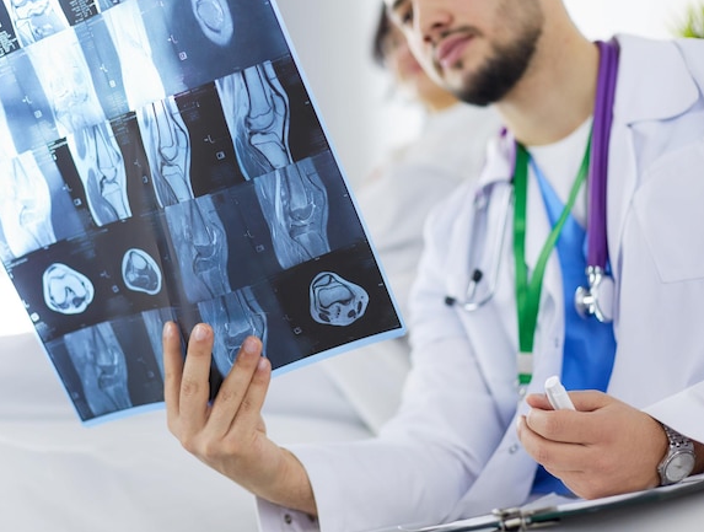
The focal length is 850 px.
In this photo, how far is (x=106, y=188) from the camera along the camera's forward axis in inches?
34.9

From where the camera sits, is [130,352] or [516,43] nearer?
[130,352]

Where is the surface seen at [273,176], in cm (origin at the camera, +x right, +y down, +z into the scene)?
(-8, -9, 85)

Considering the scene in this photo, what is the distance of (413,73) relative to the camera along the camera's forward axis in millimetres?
2485

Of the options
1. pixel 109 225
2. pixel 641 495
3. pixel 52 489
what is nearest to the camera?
pixel 641 495

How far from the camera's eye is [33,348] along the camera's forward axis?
1.29 m

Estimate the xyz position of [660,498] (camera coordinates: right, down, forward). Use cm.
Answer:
(28, 21, 78)

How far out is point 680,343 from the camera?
1.04m

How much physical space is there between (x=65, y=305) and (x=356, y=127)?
8.51 feet

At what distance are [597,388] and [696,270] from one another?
0.71 ft

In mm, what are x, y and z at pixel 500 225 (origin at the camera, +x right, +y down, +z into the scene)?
(231, -63, 1323)

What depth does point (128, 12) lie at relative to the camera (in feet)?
2.74

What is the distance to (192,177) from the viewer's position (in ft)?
2.80

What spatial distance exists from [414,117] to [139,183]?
2.59 meters

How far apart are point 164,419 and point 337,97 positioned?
2.29m

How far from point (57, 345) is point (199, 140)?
1.01 feet

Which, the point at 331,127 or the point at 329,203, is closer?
the point at 329,203

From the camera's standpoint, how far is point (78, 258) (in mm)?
918

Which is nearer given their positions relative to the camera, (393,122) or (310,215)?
(310,215)

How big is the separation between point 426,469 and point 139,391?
416mm

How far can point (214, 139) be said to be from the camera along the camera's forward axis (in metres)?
0.85

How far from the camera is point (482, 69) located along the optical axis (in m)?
1.32

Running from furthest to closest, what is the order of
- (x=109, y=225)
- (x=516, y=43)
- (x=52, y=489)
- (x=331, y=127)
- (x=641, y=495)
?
1. (x=331, y=127)
2. (x=516, y=43)
3. (x=52, y=489)
4. (x=109, y=225)
5. (x=641, y=495)
